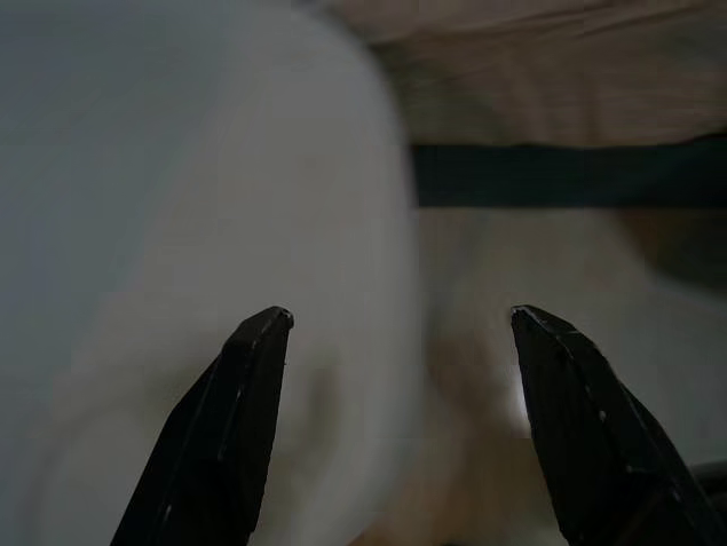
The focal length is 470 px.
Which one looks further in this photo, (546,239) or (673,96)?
(546,239)

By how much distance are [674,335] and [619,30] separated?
623 mm

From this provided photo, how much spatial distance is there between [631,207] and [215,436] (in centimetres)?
93.3

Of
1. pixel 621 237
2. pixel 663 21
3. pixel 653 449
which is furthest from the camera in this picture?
pixel 621 237

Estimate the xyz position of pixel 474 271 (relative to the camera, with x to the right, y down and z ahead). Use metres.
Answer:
(0.200, -0.004, 0.840)

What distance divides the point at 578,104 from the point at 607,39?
83mm

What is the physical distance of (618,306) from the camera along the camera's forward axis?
2.705 feet

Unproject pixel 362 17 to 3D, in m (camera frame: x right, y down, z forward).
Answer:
(-0.001, -0.225, 0.408)

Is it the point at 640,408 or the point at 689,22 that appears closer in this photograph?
the point at 640,408

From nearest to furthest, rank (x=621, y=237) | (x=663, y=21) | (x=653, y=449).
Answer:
(x=653, y=449) < (x=663, y=21) < (x=621, y=237)

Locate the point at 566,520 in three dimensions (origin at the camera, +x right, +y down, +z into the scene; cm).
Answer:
(3.6, 4.4, 8.3)

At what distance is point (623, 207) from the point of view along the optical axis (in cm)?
84.1

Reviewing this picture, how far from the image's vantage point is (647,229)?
842mm

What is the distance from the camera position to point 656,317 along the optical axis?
82.2 cm

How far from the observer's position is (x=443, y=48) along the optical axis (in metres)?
0.428

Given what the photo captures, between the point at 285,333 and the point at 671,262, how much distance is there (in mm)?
921

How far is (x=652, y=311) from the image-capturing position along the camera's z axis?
0.823 m

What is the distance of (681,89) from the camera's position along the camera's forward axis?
1.469ft

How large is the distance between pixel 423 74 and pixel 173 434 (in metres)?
0.456

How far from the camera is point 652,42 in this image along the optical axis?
406 mm

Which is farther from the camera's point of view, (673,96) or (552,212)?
(552,212)

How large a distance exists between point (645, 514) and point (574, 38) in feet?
1.454

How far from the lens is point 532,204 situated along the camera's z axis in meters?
0.840
